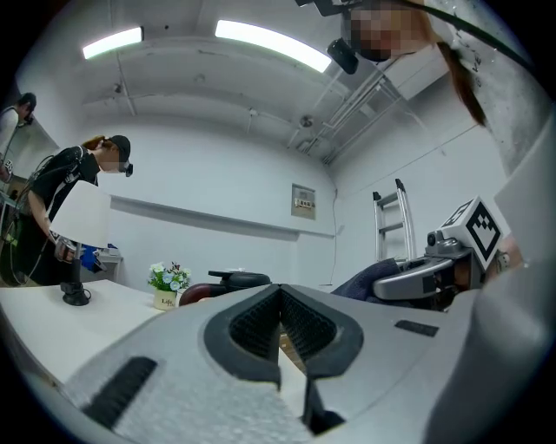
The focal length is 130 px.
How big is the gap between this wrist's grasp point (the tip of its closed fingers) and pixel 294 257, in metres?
1.875

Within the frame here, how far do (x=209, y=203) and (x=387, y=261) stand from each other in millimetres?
1753

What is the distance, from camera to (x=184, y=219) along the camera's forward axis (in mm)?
1448

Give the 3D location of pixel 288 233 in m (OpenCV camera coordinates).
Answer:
(0.155, 0.191, 1.973)

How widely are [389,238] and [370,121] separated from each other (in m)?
1.930

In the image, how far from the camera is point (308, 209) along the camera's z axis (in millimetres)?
2153

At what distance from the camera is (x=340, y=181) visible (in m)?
2.326

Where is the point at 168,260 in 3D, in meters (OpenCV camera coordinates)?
(-1.327, 0.476, 1.268)

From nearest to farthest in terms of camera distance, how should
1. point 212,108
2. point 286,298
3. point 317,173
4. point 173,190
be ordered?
point 286,298 < point 173,190 < point 212,108 < point 317,173

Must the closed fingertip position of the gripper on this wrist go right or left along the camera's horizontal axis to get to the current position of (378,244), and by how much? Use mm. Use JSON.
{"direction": "right", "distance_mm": 1177}

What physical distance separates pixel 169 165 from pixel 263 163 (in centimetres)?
139.1

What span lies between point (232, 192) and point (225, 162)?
504 millimetres

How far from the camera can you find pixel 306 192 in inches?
87.31

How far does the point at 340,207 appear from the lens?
221.5cm

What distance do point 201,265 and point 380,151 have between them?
2.994 meters

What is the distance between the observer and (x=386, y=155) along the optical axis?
1.495 m

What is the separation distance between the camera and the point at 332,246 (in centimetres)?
219.6

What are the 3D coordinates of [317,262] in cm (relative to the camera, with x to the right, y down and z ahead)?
(62.5, 66.5, 201.0)

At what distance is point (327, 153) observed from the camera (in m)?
2.452

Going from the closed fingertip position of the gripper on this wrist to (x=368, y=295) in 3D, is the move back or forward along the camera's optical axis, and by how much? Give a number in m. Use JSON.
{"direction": "forward", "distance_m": 0.020}

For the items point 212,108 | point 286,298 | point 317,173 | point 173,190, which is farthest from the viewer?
point 317,173

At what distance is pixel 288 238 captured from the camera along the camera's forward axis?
1.956 m

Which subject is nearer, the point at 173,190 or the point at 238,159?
the point at 173,190

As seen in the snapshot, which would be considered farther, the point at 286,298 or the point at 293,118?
the point at 293,118

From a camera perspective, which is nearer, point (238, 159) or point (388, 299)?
point (388, 299)

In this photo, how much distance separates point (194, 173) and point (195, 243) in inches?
36.88

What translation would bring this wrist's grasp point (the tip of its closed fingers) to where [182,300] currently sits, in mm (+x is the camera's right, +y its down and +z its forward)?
(-149, 63, 38)
